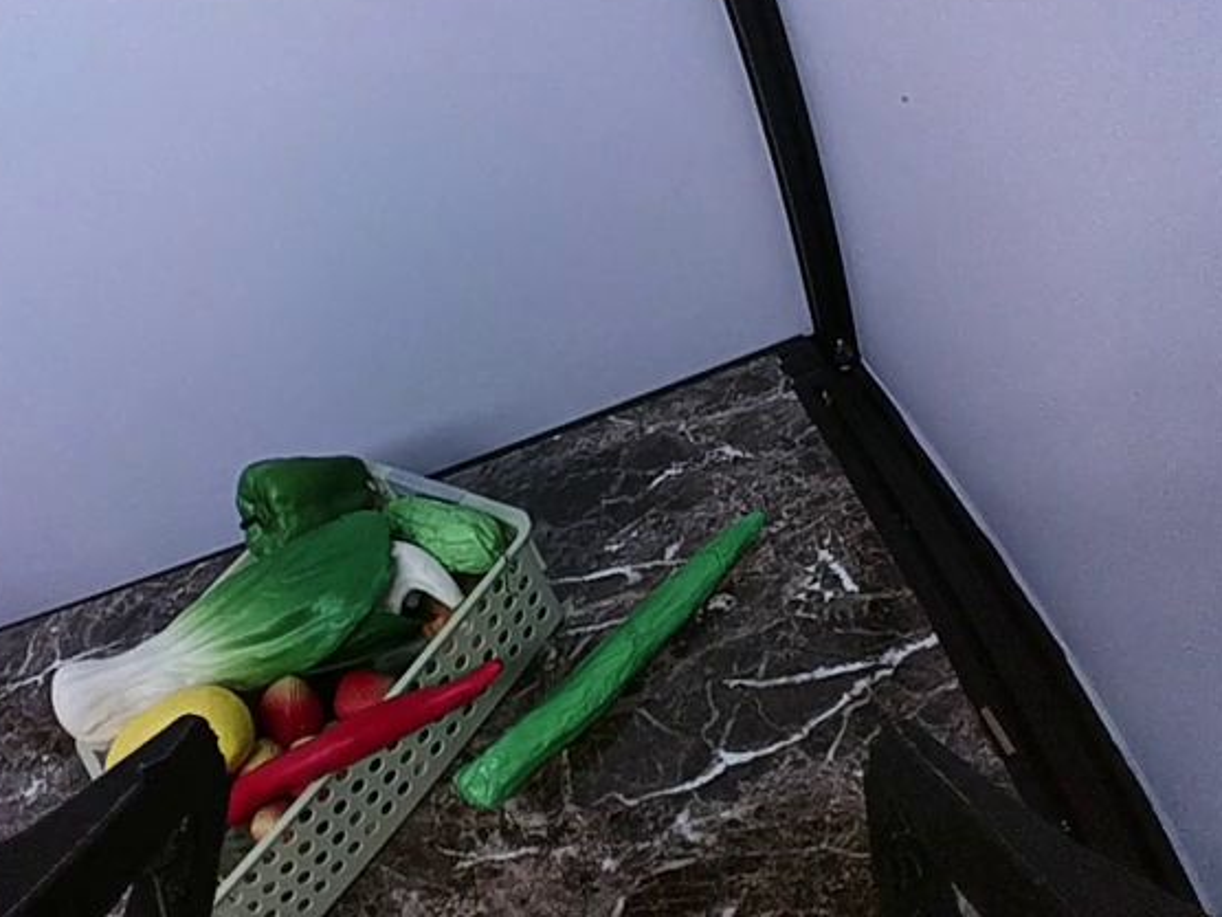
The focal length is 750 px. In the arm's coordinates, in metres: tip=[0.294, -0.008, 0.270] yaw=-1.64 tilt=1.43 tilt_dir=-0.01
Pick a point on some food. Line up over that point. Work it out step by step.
Food: at (284, 610)
Spot straight below the gripper: below the picture
Offset right in the picture ≈ -0.216 m
Offset up in the picture ≈ 0.200 m
Picture right, in the arm's axes = (cos(yaw), sin(yaw)) = (cos(-1.64), sin(-1.64)) = (-0.069, -0.998)
Picture up, in the arm's axes = (-sin(yaw), cos(yaw)) = (0.998, -0.069)
Move = offset right × picture right + offset up × picture up = -0.216 × (-0.069, -0.998) + 0.200 × (0.998, -0.069) = (0.215, 0.202) m
Goal = tip + move = (0.294, -0.008) + (0.215, 0.202) = (0.509, 0.194) m
Distance to move = √(0.215² + 0.202²) = 0.295 m
Lined up to begin with (within 0.02 m)? 0.295 ≥ 0.02, so no
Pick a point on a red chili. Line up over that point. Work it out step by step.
Red chili: at (392, 720)
Spot straight below the gripper: below the picture
Offset right in the picture ≈ -0.146 m
Offset up in the picture ≈ 0.130 m
Picture right, in the arm's axes = (cos(yaw), sin(yaw)) = (cos(-1.64), sin(-1.64)) = (-0.069, -0.998)
Picture up, in the arm's axes = (-sin(yaw), cos(yaw)) = (0.998, -0.069)
Move = offset right × picture right + offset up × picture up = -0.146 × (-0.069, -0.998) + 0.130 × (0.998, -0.069) = (0.140, 0.137) m
Goal = tip + move = (0.294, -0.008) + (0.140, 0.137) = (0.434, 0.129) m
Distance to move = √(0.140² + 0.137²) = 0.196 m
Lined up to begin with (within 0.02 m)? 0.196 ≥ 0.02, so no
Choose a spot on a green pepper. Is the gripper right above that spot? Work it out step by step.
Green pepper: at (289, 498)
Spot straight below the gripper: below the picture
Offset right in the picture ≈ -0.237 m
Offset up in the picture ≈ 0.291 m
Picture right, in the arm's axes = (cos(yaw), sin(yaw)) = (cos(-1.64), sin(-1.64)) = (-0.069, -0.998)
Picture up, in the arm's axes = (-sin(yaw), cos(yaw)) = (0.998, -0.069)
Move = offset right × picture right + offset up × picture up = -0.237 × (-0.069, -0.998) + 0.291 × (0.998, -0.069) = (0.307, 0.216) m
Goal = tip + move = (0.294, -0.008) + (0.307, 0.216) = (0.601, 0.208) m
Distance to move = √(0.307² + 0.216²) = 0.375 m
Lined up (within 0.02 m)? 0.375 ≥ 0.02, so no
